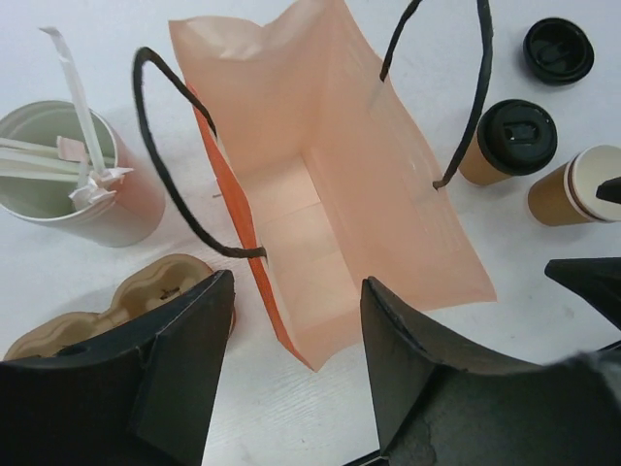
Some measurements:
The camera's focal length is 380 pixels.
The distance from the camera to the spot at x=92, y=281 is 0.43 m.
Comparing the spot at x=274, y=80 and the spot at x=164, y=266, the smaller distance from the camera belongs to the spot at x=274, y=80.
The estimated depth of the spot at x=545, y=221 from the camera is 0.49 m.
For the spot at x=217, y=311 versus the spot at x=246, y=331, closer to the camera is the spot at x=217, y=311.
